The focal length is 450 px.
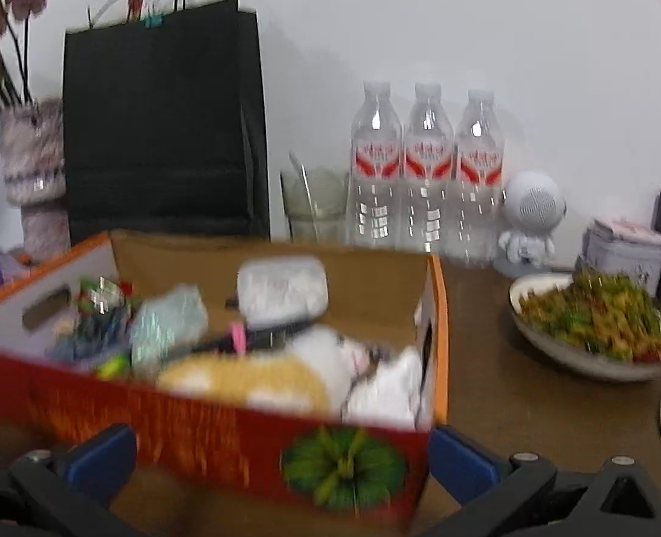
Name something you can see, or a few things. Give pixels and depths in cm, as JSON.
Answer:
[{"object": "plush toy", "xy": [329, 363], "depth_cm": 25.0}, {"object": "vase", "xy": [34, 171], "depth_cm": 50.6}, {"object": "black bag", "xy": [167, 127], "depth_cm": 47.5}, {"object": "glittery pouch", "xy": [167, 324], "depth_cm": 28.4}, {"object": "white case", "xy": [281, 282], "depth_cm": 31.2}, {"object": "orange-rimmed cardboard box", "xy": [222, 431], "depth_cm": 18.9}]

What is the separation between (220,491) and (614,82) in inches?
25.23

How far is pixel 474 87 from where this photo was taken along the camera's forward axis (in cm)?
52.1

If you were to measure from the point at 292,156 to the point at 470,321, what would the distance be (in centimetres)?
32.0

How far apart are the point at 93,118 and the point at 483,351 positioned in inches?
19.83

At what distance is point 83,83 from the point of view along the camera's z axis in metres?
0.463

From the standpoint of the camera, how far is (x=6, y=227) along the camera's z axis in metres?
0.677

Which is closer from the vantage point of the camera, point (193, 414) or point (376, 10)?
point (193, 414)

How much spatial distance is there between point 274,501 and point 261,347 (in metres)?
0.088

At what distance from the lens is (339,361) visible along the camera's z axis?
0.258 meters

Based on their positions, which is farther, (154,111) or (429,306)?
(154,111)

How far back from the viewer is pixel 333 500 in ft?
0.638

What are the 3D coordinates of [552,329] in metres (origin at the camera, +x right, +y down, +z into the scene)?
(0.184, 0.045, 0.337)

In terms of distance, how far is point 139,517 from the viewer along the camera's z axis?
0.190 meters

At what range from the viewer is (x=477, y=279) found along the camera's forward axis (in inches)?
20.44

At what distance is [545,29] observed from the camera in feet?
1.561

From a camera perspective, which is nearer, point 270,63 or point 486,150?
point 486,150

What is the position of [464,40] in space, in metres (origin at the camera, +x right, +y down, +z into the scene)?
(0.174, -0.292, 0.501)
